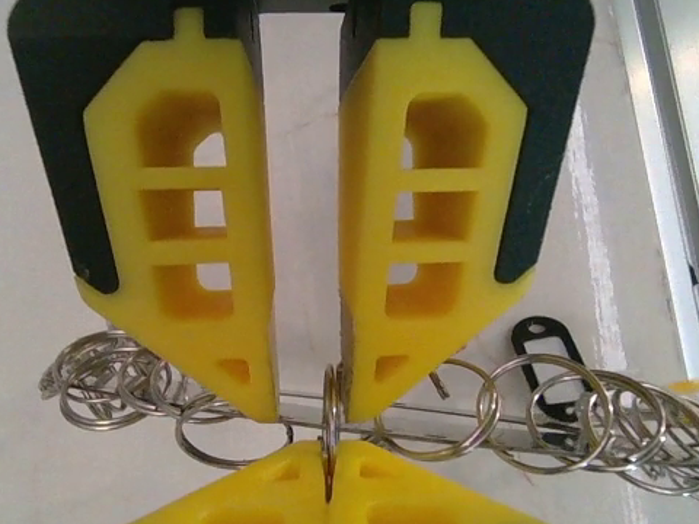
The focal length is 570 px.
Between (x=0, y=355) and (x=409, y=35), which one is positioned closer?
(x=409, y=35)

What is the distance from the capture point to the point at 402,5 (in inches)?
2.57

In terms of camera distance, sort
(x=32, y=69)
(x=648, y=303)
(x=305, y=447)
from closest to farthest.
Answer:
(x=32, y=69) < (x=305, y=447) < (x=648, y=303)

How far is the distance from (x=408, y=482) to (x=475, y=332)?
2.5 centimetres

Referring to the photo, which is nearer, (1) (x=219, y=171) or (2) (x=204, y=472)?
(1) (x=219, y=171)

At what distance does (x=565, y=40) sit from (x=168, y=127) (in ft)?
0.17

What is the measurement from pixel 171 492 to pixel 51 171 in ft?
0.66

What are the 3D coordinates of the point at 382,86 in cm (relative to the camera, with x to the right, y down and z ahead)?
(0.4, -2.1, 6.9)

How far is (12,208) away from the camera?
0.851 ft

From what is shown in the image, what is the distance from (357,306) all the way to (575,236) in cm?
18.1

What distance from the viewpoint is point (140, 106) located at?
68mm

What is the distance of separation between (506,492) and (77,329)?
7.62 inches

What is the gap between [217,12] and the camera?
0.214ft

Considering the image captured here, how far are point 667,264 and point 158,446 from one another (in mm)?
223

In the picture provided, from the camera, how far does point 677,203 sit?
23.6cm

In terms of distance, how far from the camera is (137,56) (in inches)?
2.57

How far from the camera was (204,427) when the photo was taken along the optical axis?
0.24 m

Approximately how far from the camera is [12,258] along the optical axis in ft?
0.84

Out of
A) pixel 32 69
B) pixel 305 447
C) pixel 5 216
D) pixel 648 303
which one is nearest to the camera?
pixel 32 69

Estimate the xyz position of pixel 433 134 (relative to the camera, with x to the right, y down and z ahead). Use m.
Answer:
(0.012, -0.019, 0.085)

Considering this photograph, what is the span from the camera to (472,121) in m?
0.07

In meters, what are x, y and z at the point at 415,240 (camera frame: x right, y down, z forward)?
(0.009, -0.003, 0.081)

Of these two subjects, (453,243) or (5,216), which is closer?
(453,243)
